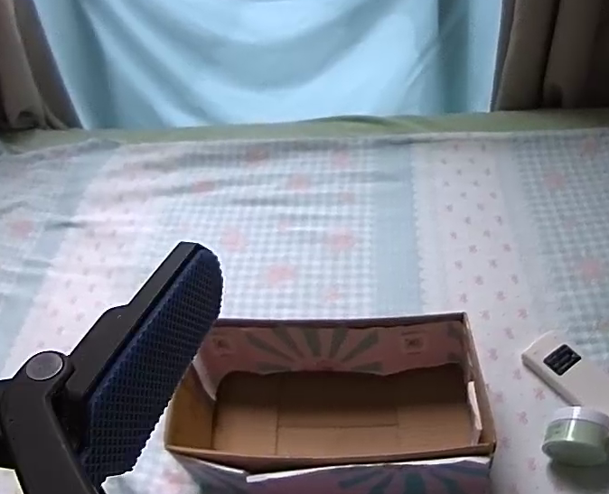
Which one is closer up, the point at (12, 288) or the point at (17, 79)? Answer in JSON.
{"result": "point at (12, 288)"}
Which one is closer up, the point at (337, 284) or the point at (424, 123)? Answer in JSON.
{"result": "point at (337, 284)"}
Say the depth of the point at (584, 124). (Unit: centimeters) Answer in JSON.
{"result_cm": 102.7}
